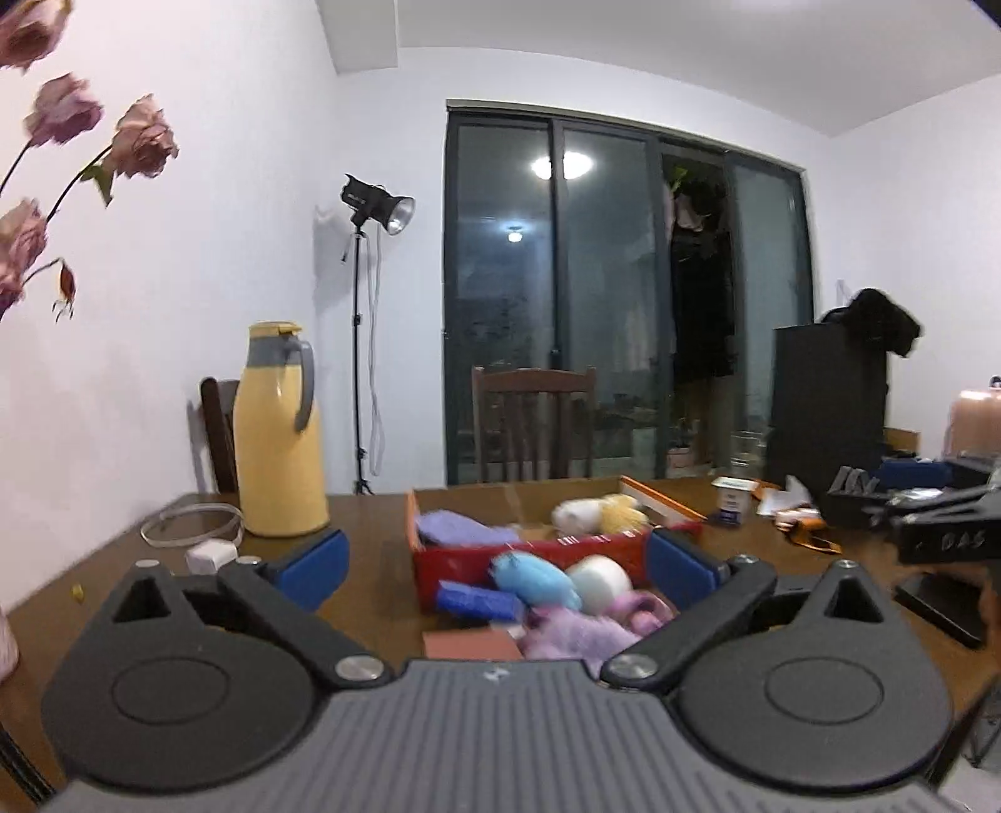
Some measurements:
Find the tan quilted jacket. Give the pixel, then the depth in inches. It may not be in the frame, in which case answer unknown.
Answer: unknown
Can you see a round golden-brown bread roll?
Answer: no
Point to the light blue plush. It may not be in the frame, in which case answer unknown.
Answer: (531,575)
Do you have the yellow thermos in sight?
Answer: yes
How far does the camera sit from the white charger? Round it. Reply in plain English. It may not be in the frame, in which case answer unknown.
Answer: Along the camera's viewing axis, the white charger is 19 inches out.
